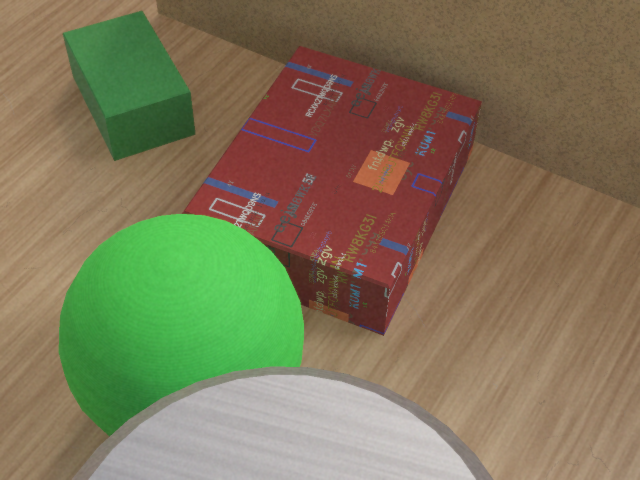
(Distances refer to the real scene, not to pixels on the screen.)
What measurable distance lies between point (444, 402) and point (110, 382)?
10.1 centimetres

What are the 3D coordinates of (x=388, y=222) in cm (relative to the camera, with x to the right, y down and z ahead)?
(2.0, -0.5, 29.0)

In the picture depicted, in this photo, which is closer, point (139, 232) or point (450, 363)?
point (139, 232)

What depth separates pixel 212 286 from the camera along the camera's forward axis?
0.755ft

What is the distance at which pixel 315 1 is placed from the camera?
34.1cm

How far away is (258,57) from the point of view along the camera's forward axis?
37.4 centimetres

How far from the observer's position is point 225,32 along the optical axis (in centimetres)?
37.7

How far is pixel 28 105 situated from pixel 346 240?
0.143m

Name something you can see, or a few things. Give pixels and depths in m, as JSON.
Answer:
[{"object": "block", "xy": [130, 84], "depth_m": 0.332}]

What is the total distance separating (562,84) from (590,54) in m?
0.016

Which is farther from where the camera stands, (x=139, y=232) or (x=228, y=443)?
(x=139, y=232)

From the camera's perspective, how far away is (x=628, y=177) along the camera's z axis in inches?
12.70

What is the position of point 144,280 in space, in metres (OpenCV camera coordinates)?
(-0.041, 0.010, 0.229)

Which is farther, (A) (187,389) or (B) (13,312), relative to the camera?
(B) (13,312)

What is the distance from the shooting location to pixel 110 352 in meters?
0.228

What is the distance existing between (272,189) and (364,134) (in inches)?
1.48

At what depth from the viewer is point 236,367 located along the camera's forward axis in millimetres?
230

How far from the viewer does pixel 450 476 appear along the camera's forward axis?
0.489 ft
